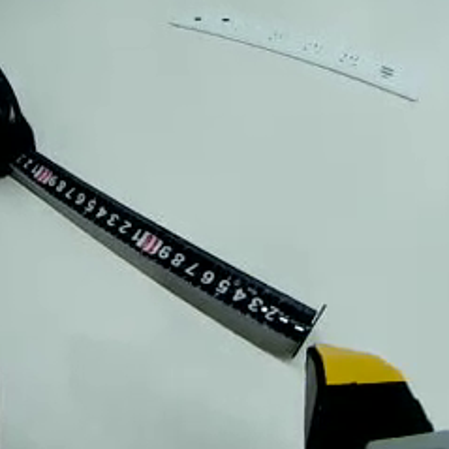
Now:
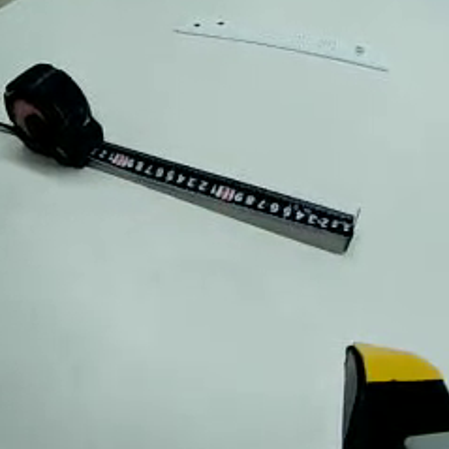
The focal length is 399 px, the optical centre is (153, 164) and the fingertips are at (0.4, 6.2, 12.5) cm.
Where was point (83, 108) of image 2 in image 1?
[8, 104]
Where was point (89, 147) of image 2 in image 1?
[13, 153]
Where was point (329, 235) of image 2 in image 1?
[274, 335]
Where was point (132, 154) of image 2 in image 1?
[56, 171]
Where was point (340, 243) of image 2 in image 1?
[288, 347]
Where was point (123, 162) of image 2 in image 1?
[45, 178]
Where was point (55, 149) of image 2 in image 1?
out of view
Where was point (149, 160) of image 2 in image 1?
[72, 181]
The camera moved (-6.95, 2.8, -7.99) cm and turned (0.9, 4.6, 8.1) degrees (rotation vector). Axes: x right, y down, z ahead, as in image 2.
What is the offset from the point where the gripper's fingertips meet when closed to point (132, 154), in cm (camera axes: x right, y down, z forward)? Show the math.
In image 1: (56, 171)
Lens distortion: small
Without the rotation = (56, 171) rotated by (-0.9, -4.6, -8.1) degrees = (24, 194)
Shift in x = 24 - 132 = -108 px
Pixels from centre = 24 - 153 = -129 px
Depth = (focal length · move right - pixels from centre · move ahead) / shift = (399 · (-6.95) - (-129) · (-7.99)) / (-108) = (-2773.05 - 1030.71) / (-108) = -3803.76 / (-108) = 35.2 cm
Right of the camera = (x - centre x) · depth / focal length = (132 - 153) · 35.2 / 399 = -1.9 cm
Down from the camera = (y - centre y) · depth / focal length = (154 - 164) · 35.2 / 399 = -0.9 cm
Offset = (right, down, depth) - fingertips = (-1.9, -0.9, 35.2) - (0.4, 6.2, 12.5) = (-2.3, -7.1, 22.7) cm
Between the fingers? no
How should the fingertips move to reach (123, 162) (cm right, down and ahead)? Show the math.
In image 1: (45, 178)
Lens distortion: small
Without the rotation = (45, 178) rotated by (-0.9, -4.6, -8.1) degrees = (13, 202)
Shift in x = 13 - 123 = -110 px
Pixels from centre = 13 - 153 = -140 px
Depth = (focal length · move right - pixels from centre · move ahead) / shift = (399 · (-6.95) - (-140) · (-7.99)) / (-110) = (-2773.05 - 1118.6) / (-110) = -3891.65 / (-110) = 35.4 cm
Right of the camera = (x - centre x) · depth / focal length = (123 - 153) · 35.4 / 399 = -2.7 cm
Down from the camera = (y - centre y) · depth / focal length = (162 - 164) · 35.4 / 399 = -0.2 cm
Offset = (right, down, depth) - fingertips = (-2.7, -0.2, 35.4) - (0.4, 6.2, 12.5) = (-3.1, -6.4, 22.9) cm
Between the fingers? no
